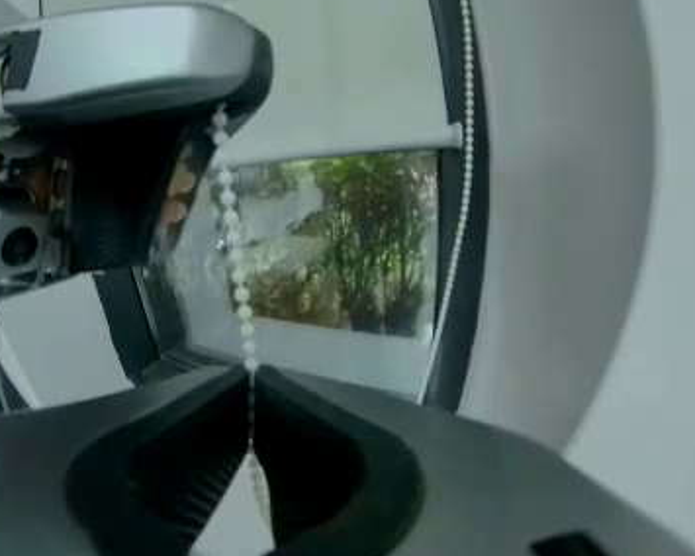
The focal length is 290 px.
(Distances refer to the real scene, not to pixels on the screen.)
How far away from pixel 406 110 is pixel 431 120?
30 mm

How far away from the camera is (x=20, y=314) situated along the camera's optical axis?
14.72 inches

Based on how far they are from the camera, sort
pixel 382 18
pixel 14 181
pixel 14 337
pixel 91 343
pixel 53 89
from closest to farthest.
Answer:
pixel 53 89 → pixel 14 181 → pixel 382 18 → pixel 14 337 → pixel 91 343

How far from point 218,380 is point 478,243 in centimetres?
27.9

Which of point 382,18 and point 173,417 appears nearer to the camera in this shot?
point 173,417

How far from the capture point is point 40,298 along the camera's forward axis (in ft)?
1.359

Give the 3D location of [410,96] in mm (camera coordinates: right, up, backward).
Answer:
(78, 192, -293)

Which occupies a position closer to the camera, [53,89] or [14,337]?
[53,89]

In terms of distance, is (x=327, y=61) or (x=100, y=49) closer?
(x=100, y=49)

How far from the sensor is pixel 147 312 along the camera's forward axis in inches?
28.68

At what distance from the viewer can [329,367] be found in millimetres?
782

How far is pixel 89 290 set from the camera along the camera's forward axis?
0.535 meters

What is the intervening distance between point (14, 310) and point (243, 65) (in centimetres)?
71.2

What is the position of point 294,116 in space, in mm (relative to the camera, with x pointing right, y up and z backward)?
(-58, 200, -329)

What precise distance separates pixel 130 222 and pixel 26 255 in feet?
0.158

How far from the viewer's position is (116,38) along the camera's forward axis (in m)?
0.041

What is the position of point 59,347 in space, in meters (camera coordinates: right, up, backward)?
(-0.632, -0.197, -0.473)

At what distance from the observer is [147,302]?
2.368ft

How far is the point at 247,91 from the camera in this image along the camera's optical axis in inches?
2.50

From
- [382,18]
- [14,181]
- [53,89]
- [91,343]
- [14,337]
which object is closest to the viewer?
[53,89]

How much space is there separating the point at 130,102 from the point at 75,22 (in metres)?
0.028

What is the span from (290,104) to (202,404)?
1.153 ft

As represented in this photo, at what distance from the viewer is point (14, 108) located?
3.8 centimetres
